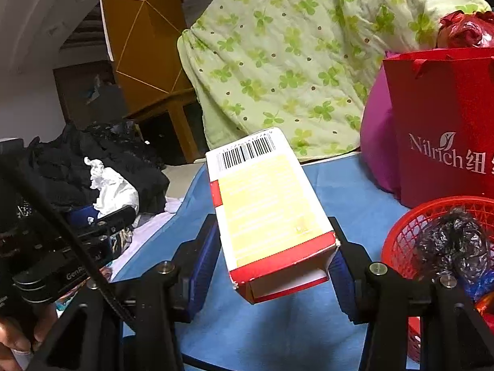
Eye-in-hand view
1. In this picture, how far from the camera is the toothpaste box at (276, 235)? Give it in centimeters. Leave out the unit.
9.2
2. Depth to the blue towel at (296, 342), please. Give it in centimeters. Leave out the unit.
28.3
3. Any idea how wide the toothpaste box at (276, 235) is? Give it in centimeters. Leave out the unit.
4.3
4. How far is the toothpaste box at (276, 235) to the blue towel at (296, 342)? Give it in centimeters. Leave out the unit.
31.5
